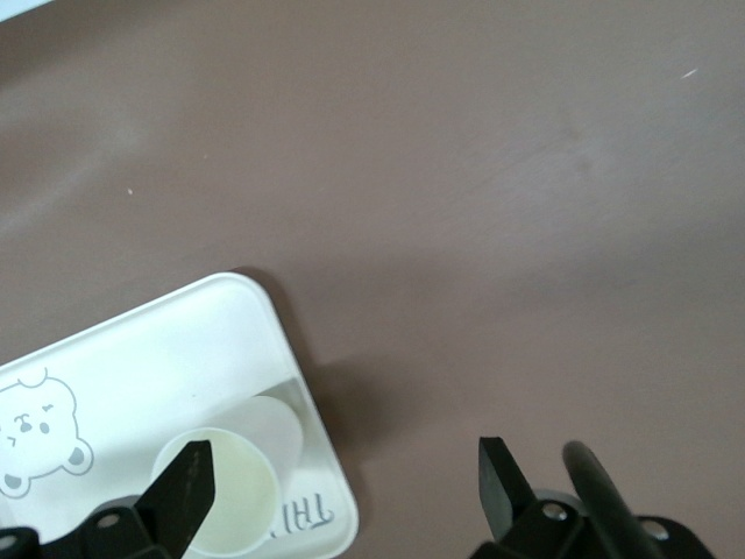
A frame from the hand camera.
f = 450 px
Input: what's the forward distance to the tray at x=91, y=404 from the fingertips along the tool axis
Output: 17.7 cm
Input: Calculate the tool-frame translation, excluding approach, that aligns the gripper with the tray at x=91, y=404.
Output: 20.7 cm to the left, then 5.6 cm down
